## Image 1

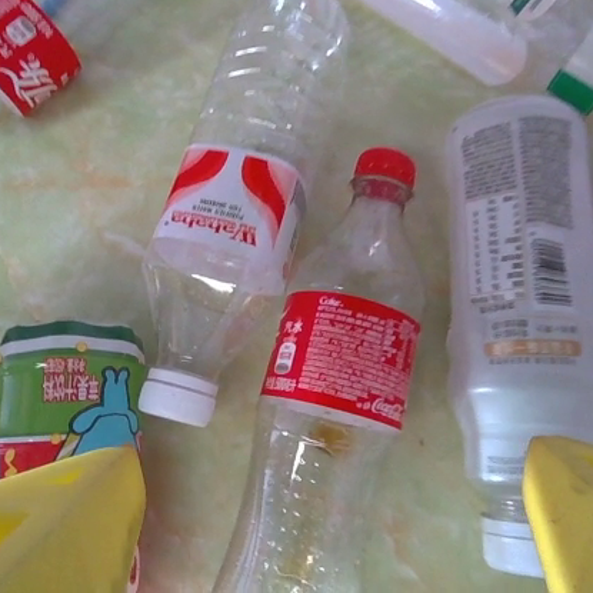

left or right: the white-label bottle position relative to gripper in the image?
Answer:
right
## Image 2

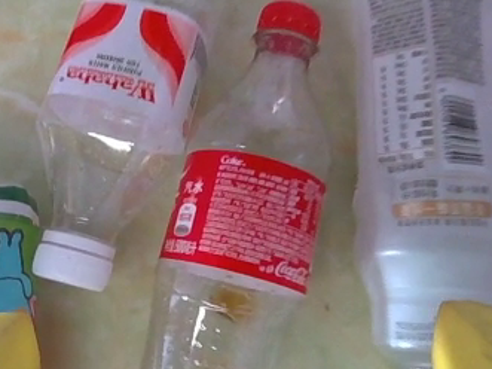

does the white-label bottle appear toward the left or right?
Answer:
right
